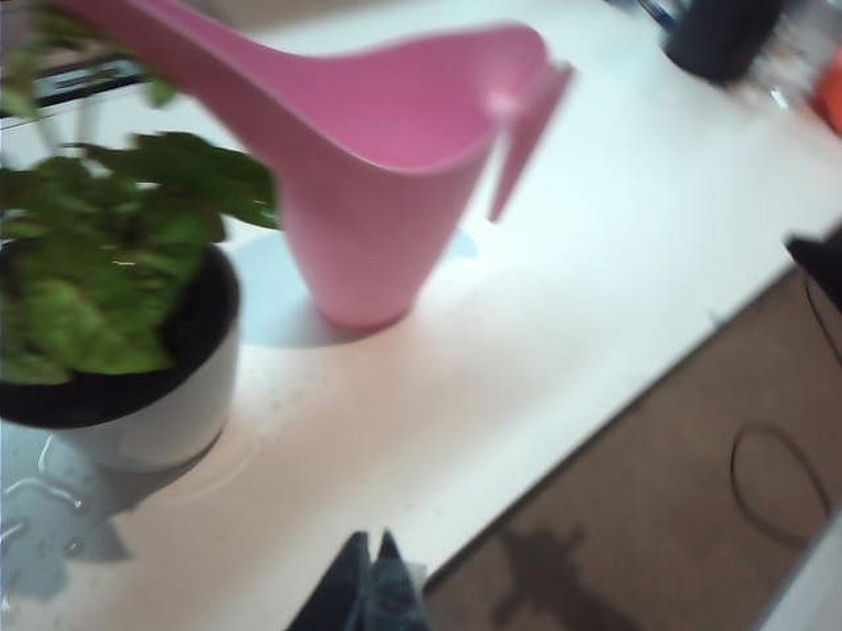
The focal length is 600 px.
The range from the camera to the watering can is four hundred six millimetres.
